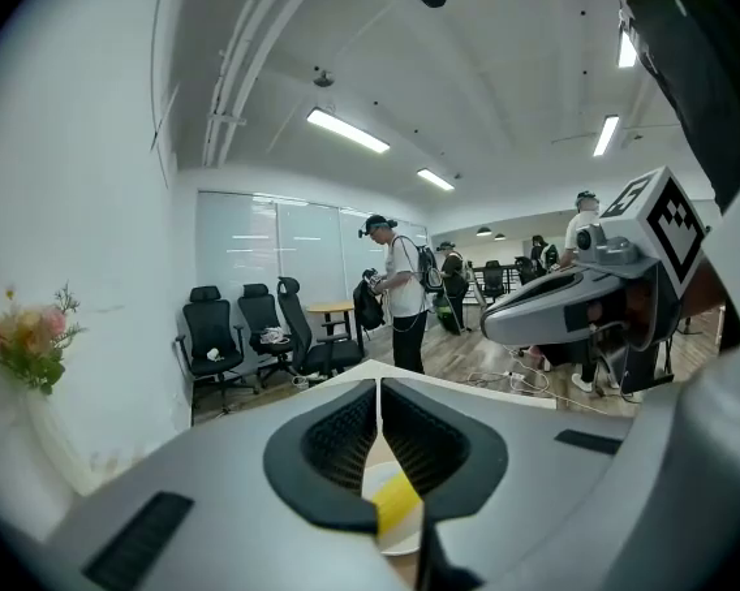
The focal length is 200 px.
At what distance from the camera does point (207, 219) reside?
5.604 feet

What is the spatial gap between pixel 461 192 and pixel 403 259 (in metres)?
3.693

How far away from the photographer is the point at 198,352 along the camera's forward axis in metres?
1.513

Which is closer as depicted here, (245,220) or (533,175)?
(245,220)

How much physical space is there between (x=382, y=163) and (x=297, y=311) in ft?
9.316

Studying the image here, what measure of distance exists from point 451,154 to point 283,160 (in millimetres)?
2747

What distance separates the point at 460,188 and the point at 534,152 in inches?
67.91

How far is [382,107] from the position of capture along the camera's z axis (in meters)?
1.820

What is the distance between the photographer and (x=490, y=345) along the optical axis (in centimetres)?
221.4

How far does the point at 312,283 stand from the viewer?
2.657 metres

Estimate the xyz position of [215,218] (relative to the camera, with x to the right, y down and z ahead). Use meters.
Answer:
(-1.720, -0.837, 1.770)

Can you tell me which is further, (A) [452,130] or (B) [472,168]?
(B) [472,168]

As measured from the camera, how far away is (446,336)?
2778 mm

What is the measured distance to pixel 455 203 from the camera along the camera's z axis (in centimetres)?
392.4

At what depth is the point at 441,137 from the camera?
238.6 cm

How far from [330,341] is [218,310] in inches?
47.86

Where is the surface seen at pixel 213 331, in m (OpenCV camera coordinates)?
(-1.531, 0.367, 1.632)

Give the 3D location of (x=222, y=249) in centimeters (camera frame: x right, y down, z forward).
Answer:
(-163.4, -49.1, 184.9)

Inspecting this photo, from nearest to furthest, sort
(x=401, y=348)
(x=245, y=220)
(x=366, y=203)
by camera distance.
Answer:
1. (x=401, y=348)
2. (x=245, y=220)
3. (x=366, y=203)

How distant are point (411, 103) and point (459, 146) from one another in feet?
4.175

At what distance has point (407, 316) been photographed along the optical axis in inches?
52.58

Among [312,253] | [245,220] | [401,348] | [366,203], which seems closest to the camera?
[401,348]

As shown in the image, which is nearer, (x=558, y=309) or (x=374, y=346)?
(x=558, y=309)
